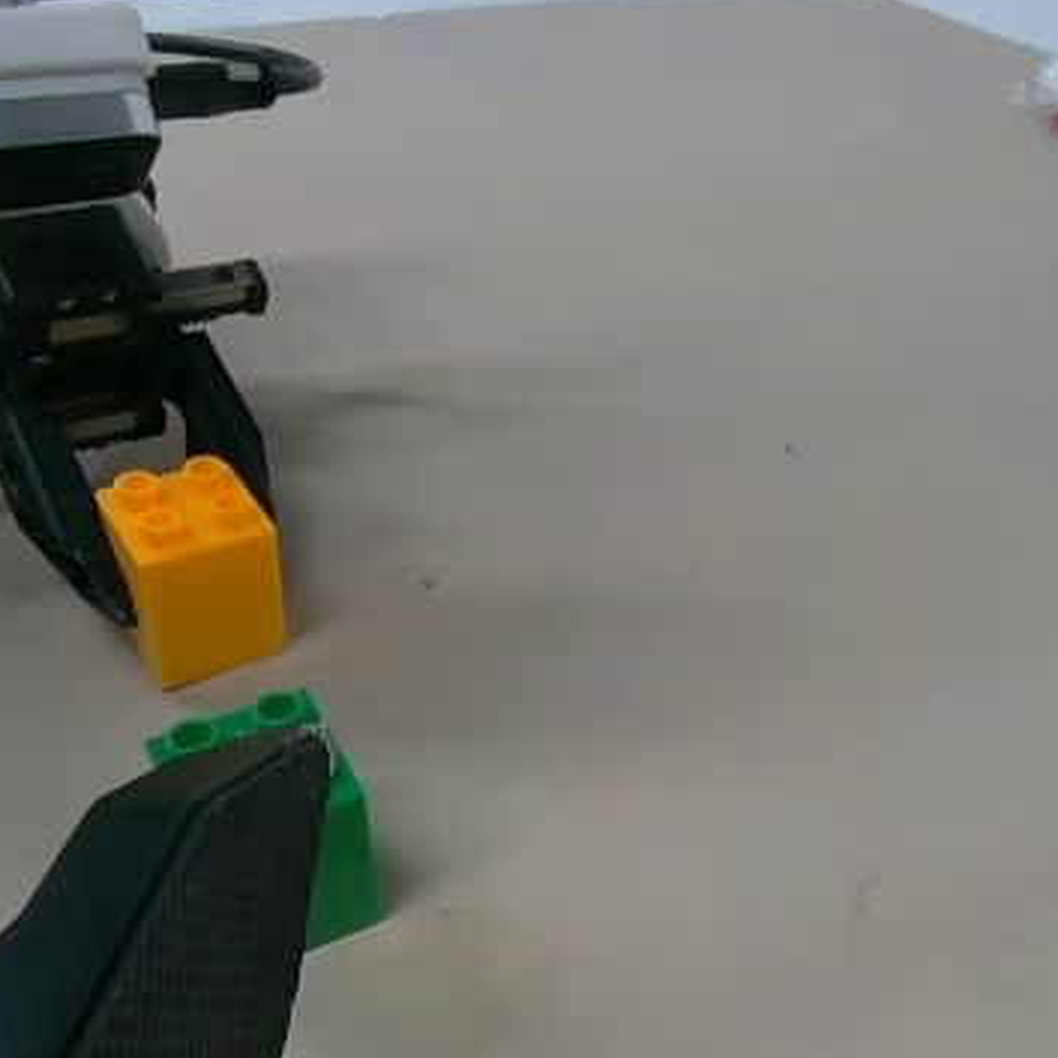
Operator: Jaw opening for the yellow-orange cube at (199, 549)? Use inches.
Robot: 1.2 inches
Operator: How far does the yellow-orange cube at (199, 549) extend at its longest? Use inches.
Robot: 1.8 inches
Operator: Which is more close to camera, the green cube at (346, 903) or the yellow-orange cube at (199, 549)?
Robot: the green cube
